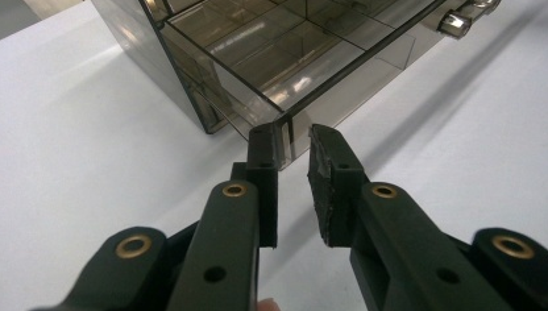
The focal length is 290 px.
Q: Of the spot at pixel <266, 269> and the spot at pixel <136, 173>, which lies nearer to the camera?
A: spot at pixel <266, 269>
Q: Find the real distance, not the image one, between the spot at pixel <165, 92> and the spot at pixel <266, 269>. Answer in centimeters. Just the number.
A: 14.0
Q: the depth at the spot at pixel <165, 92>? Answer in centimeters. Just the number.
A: 20.1
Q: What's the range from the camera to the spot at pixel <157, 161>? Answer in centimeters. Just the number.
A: 17.1
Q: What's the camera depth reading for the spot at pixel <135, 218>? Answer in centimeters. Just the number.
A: 15.2
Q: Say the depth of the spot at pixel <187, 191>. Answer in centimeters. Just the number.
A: 15.7
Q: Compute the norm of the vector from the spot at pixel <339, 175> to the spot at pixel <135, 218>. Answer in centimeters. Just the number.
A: 12.0
